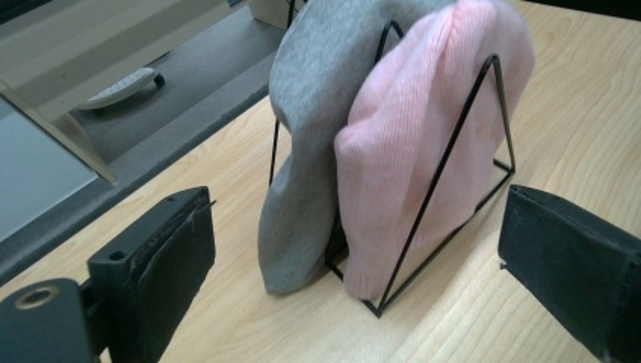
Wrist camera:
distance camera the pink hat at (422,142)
16.1 centimetres
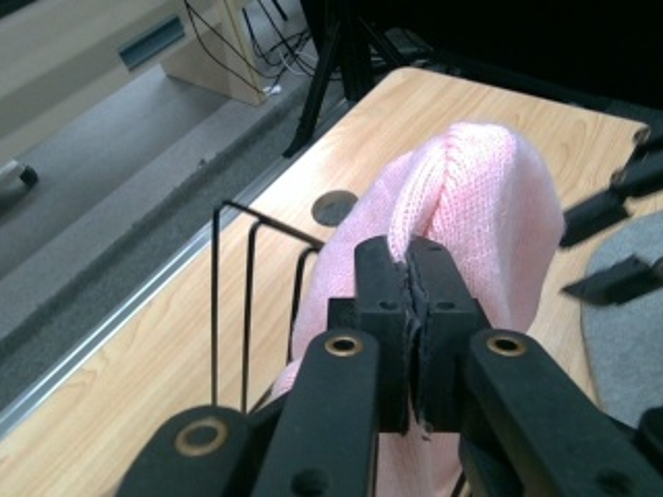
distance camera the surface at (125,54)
124.6 centimetres
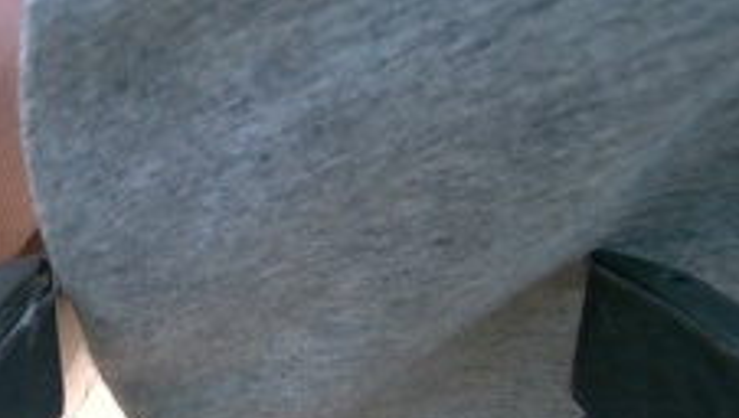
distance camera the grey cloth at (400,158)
8.9 centimetres
